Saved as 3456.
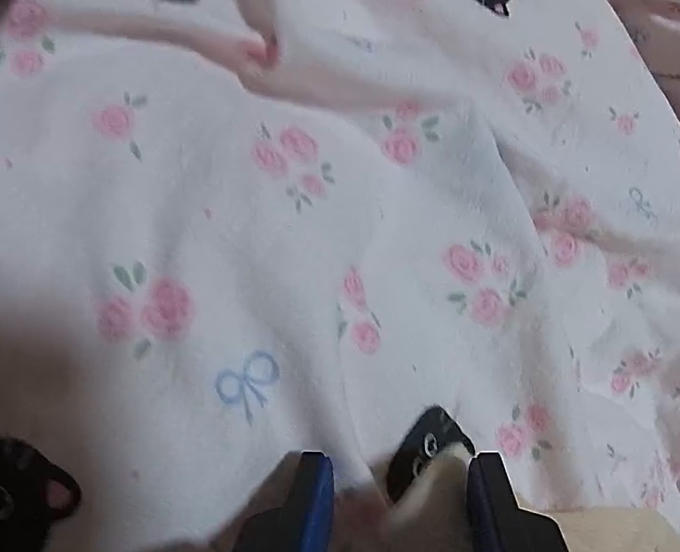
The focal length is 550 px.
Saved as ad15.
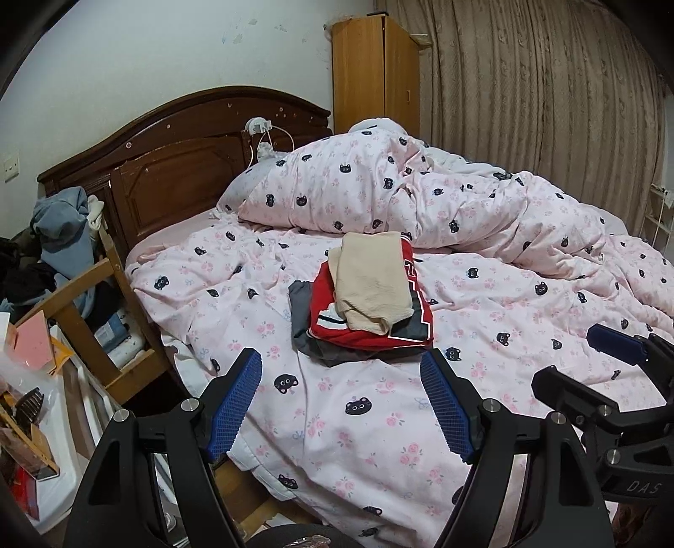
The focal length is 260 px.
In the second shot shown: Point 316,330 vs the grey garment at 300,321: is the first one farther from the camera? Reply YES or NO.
NO

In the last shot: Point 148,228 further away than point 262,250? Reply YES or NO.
YES

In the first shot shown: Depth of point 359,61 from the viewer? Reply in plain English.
The distance from the camera to point 359,61 is 14.8 centimetres.

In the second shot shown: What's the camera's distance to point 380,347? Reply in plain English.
Relative to the camera, point 380,347 sits at a depth of 34.0 centimetres.

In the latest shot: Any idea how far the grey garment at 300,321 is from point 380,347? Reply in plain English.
Measured point to point, the grey garment at 300,321 and point 380,347 are 12.7 centimetres apart.

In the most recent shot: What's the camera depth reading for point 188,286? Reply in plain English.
The distance between the lens and point 188,286 is 44.8 centimetres.

